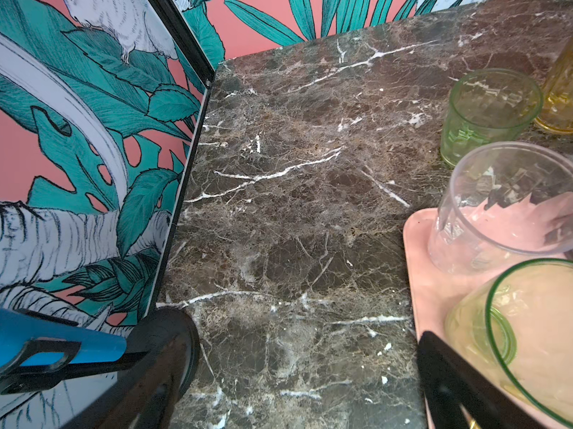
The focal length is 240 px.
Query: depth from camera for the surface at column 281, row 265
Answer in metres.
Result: Close to 0.342 metres.
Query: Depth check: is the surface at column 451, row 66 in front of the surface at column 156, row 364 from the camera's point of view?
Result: No.
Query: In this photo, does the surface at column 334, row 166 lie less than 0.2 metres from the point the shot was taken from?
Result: No.
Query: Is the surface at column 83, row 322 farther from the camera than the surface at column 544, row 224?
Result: Yes.
